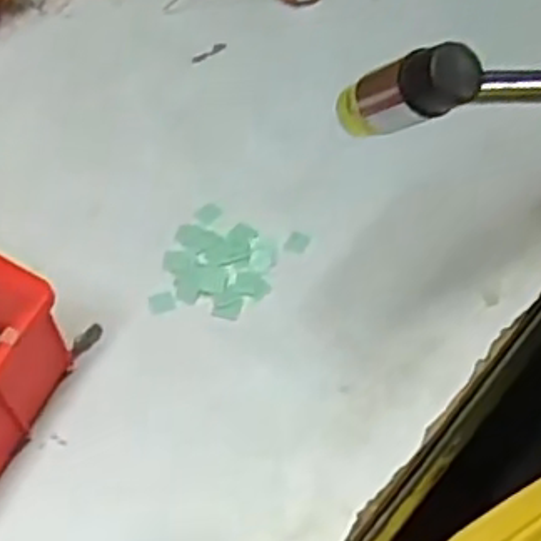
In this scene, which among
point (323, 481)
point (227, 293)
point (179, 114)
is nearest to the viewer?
point (323, 481)

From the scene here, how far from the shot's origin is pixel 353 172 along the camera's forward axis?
0.470m

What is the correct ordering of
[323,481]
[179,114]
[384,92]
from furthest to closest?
1. [179,114]
2. [323,481]
3. [384,92]

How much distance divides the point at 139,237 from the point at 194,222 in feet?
0.091

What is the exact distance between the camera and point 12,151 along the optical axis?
19.62 inches

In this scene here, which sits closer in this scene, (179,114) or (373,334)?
(373,334)

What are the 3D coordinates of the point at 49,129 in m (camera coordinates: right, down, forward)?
(-0.118, -0.076, 0.504)

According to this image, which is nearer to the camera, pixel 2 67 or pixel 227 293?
pixel 227 293

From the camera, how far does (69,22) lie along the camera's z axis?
1.783 feet

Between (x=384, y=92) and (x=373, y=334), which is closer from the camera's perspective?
(x=384, y=92)

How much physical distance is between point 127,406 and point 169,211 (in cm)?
10.4

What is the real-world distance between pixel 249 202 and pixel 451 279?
104 millimetres

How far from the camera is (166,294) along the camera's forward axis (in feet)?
1.445

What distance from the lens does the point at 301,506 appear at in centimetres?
38.6

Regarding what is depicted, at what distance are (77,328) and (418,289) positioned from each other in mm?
156

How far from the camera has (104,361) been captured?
0.427 meters

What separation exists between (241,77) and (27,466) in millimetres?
236

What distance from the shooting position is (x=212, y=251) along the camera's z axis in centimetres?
45.1

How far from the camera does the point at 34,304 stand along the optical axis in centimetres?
37.8

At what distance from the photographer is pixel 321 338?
0.426 m

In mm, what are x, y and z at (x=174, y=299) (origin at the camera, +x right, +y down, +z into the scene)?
(-44, 14, 439)

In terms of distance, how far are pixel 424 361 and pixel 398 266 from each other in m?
0.052

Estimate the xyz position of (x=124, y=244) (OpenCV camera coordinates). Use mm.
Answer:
(-71, -13, 458)
